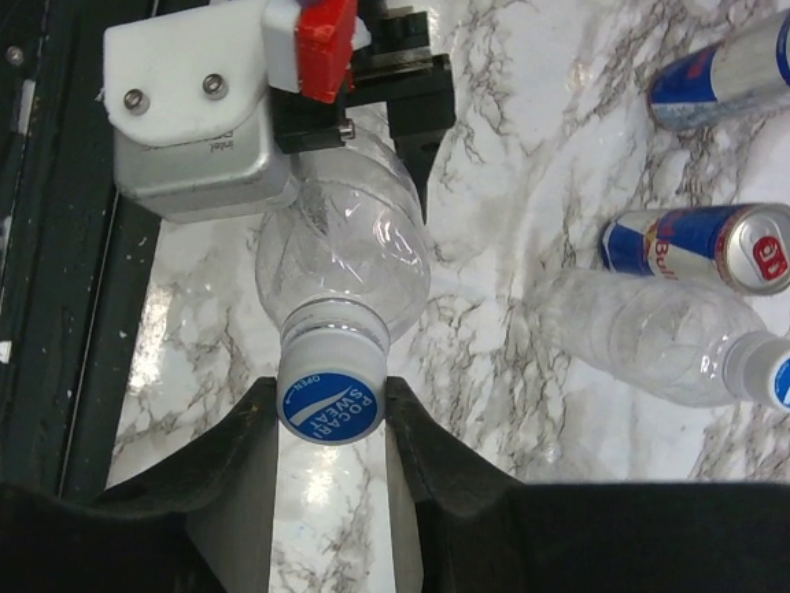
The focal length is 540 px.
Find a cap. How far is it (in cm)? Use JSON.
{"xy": [759, 357], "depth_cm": 22.5}
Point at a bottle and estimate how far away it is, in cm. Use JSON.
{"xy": [683, 342], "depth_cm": 26.0}
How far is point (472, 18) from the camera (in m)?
0.385
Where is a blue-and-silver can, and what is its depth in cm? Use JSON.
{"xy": [738, 76], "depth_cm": 32.0}
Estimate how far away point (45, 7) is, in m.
0.355
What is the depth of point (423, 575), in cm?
5.5
